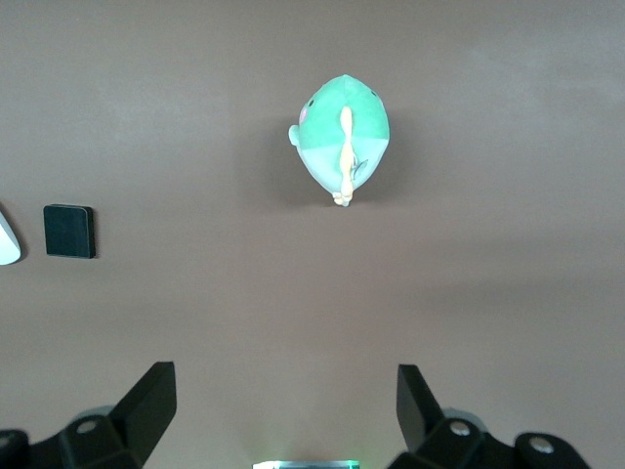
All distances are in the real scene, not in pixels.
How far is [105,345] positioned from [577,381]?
81.4cm

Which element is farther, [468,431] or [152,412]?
[152,412]

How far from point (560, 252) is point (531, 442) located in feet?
1.956

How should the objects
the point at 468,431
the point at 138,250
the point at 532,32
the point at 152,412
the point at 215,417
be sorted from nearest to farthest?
the point at 468,431 < the point at 152,412 < the point at 532,32 < the point at 138,250 < the point at 215,417

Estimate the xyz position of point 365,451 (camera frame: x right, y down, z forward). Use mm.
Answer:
(92, 391, 680)

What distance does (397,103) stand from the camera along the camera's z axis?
558 millimetres

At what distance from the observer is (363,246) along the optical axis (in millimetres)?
604

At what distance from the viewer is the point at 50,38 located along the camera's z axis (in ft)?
1.830

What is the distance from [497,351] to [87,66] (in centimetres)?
79.2

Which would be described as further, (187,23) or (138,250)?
(138,250)

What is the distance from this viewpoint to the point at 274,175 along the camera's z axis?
0.587m

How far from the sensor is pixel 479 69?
1.787 feet

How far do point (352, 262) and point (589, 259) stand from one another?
376 millimetres

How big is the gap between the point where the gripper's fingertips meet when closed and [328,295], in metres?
0.461

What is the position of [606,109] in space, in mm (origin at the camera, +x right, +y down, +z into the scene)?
(428, -185, 549)

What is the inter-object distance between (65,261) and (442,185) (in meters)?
0.627

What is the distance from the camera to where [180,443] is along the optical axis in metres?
0.690

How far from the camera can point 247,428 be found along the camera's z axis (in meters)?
0.678

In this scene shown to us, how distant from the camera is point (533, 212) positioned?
0.582 m

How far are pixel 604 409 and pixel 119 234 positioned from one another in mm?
872

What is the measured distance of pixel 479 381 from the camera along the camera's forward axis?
643 mm

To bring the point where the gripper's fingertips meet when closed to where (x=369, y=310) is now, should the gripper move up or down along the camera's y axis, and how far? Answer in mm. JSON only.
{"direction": "down", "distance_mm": 63}

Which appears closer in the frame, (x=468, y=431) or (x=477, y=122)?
(x=468, y=431)

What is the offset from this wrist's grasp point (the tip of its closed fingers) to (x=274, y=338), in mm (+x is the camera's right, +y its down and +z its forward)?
(-57, 114, 477)

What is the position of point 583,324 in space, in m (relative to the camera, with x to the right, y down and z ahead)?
(0.441, 0.146, 0.615)

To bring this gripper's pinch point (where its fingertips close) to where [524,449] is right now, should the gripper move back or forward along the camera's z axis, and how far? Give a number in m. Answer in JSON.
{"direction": "back", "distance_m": 0.069}

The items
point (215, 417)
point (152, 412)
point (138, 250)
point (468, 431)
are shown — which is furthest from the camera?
point (215, 417)
